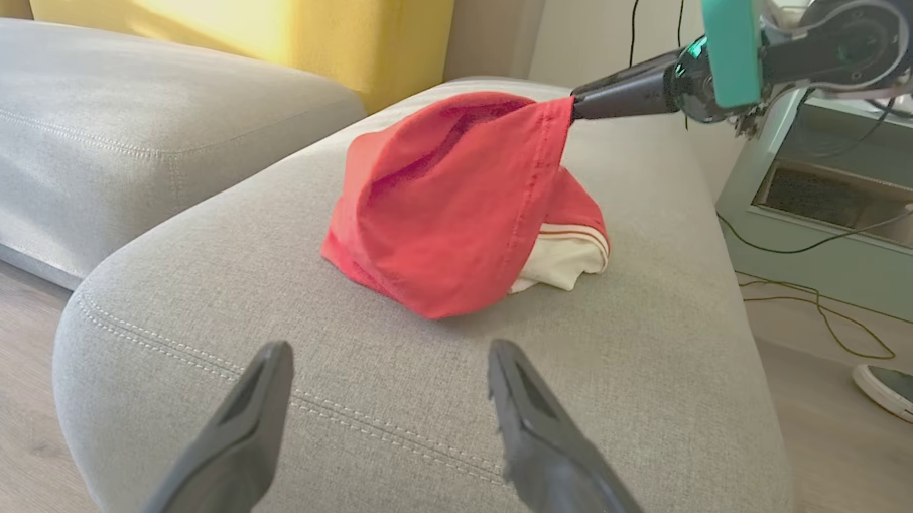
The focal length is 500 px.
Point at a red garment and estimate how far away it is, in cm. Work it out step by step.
Location: (458, 181)
Edges: (429, 105), (481, 309)
Apparent span = √((481 − 429)² + (309 − 105)²) = 211 px
Actual span ≈ 12.6 cm
Distance = focal length × actual span ÷ apparent span = 500 × 12.6 ÷ 211 = 29.9 cm
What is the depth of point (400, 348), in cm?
31.5
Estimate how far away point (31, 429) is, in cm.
63.7
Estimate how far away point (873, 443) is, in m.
0.788
